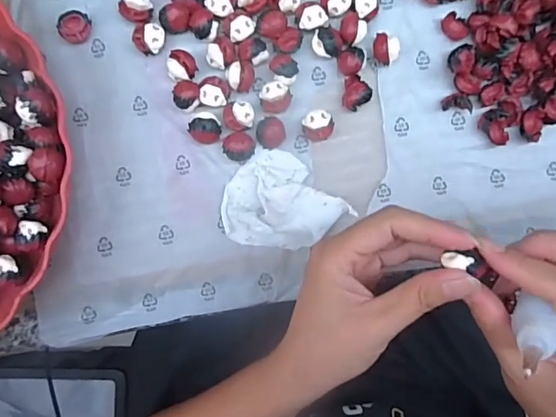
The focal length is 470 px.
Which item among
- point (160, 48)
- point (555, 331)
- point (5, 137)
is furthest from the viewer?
point (160, 48)

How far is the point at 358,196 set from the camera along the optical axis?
30.8 centimetres

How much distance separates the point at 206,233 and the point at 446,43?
0.20 m

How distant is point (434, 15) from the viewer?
0.31 metres

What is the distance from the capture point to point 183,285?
312 millimetres

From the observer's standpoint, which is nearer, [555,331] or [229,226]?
[555,331]

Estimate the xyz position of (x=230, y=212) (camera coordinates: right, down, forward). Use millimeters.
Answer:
(-30, 3, 303)

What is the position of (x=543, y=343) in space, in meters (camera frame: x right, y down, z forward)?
(0.111, 0.057, 0.196)

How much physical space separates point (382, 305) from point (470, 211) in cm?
12.5

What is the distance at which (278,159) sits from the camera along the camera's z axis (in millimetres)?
306

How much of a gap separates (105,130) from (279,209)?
12.3cm

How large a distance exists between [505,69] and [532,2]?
0.139 ft

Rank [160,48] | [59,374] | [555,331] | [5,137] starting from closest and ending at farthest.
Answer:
[555,331] < [5,137] < [160,48] < [59,374]

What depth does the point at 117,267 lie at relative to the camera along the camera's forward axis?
0.31 m

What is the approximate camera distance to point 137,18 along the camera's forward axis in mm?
300

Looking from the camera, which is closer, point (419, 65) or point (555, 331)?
point (555, 331)

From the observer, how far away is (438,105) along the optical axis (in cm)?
31.2

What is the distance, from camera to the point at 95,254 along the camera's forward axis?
303 millimetres

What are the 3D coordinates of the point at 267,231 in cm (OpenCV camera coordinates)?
(-0.6, 1.4, 29.8)

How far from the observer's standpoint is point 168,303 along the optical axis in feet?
1.02

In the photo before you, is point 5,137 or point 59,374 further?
point 59,374

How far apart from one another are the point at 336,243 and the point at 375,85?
0.433 feet

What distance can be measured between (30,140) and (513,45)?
0.30 meters
